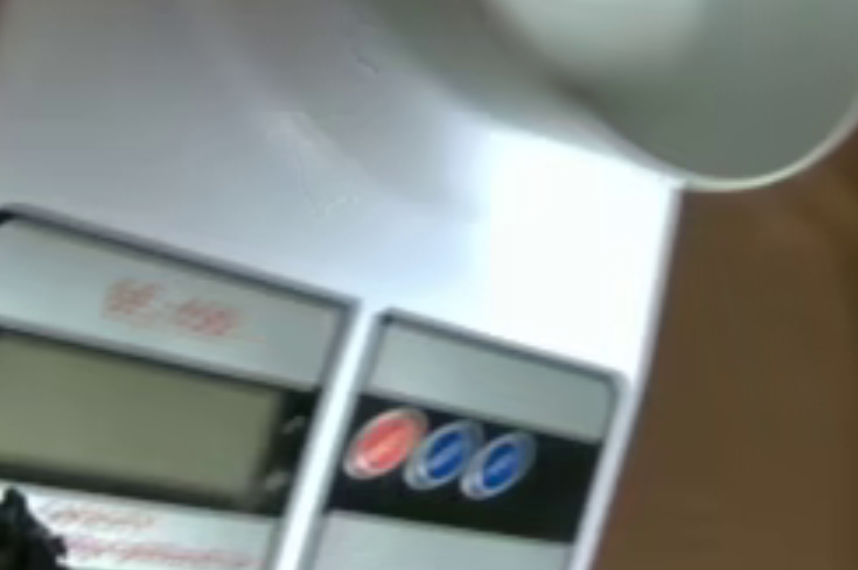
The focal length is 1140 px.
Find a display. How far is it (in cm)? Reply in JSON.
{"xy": [82, 410], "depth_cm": 18.1}
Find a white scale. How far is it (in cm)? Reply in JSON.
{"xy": [267, 333], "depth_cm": 20.0}
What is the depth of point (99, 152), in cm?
18.0
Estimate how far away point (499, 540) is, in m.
0.237
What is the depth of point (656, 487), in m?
0.292
